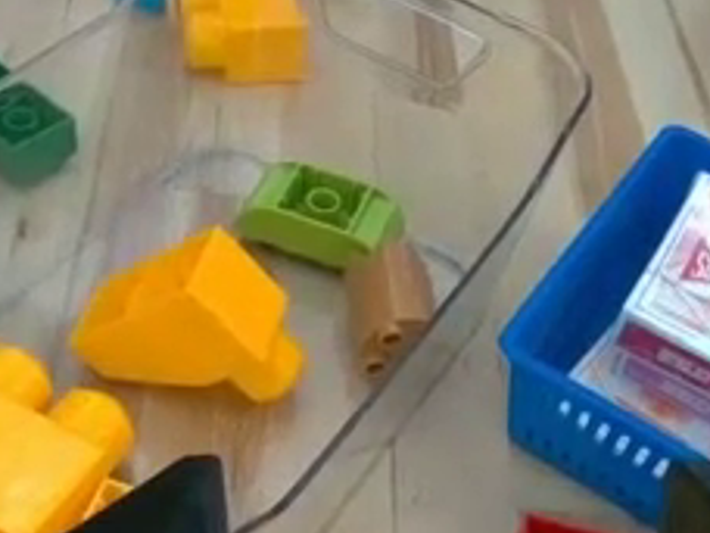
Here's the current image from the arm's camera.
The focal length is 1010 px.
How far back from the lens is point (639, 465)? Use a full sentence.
The camera sees point (639, 465) at a depth of 32.5 centimetres.
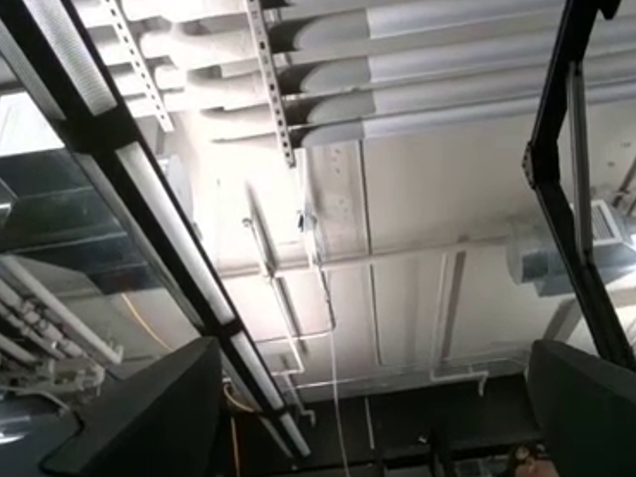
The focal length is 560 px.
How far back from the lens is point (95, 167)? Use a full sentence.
The camera sees point (95, 167) at a depth of 157.2 centimetres.
